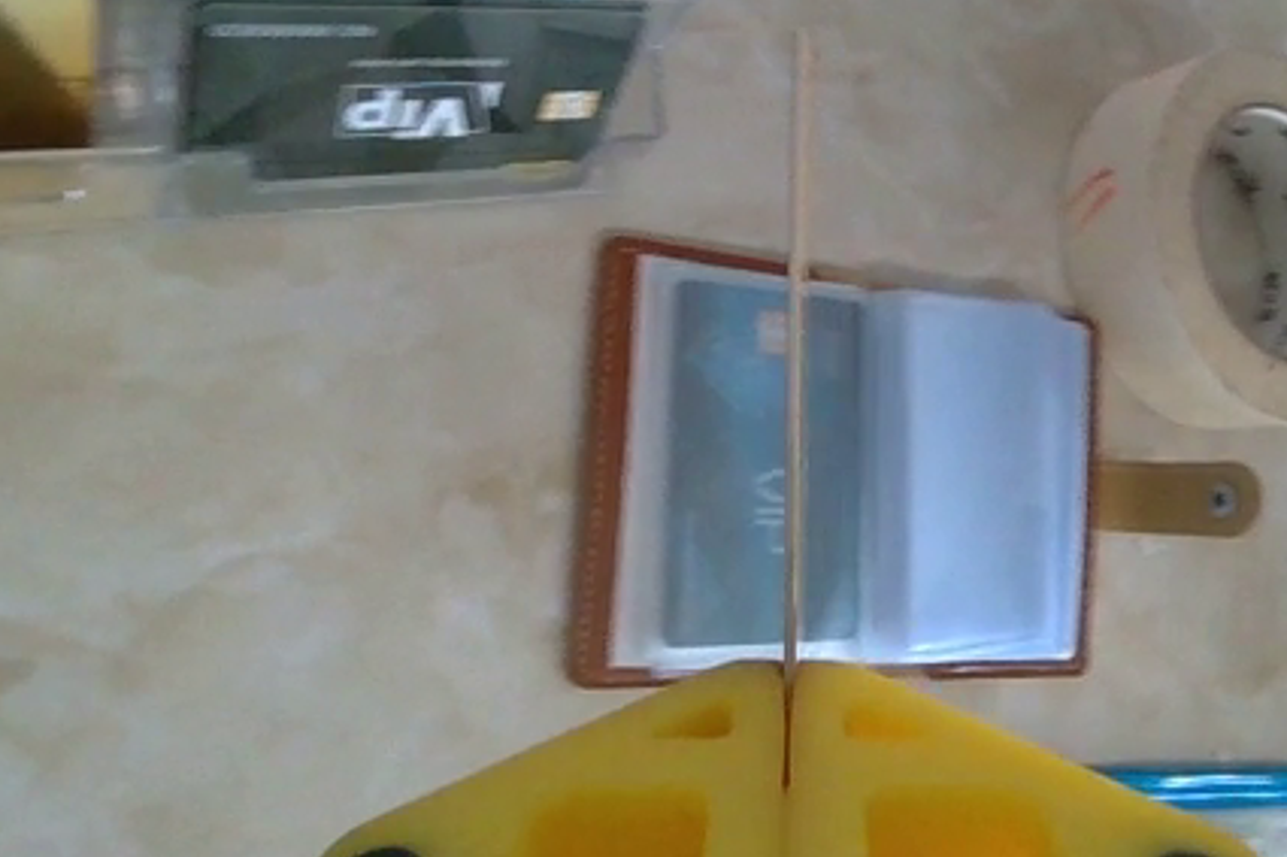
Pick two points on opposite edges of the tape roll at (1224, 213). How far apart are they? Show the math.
Actual span ≈ 11.0 cm
Edges: (1199, 59), (1247, 425)
Apparent span = √((1247 − 1199)² + (425 − 59)²) = 369 px
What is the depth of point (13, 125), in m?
0.210
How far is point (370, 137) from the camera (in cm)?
23.9
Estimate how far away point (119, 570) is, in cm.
22.4
